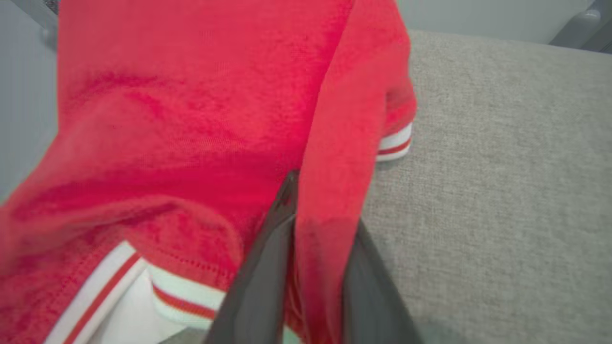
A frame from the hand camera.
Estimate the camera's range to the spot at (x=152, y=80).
Estimated at 113 mm.
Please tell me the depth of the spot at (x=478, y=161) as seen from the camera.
Looks like 105 mm.
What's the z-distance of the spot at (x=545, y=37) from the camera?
It's 357 mm away.
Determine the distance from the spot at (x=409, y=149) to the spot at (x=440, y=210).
Roughly 31 mm.
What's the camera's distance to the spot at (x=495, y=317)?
It's 80 mm away.
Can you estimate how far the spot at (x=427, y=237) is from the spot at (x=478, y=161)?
approx 45 mm
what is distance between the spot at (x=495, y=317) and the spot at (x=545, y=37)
The distance is about 504 mm.
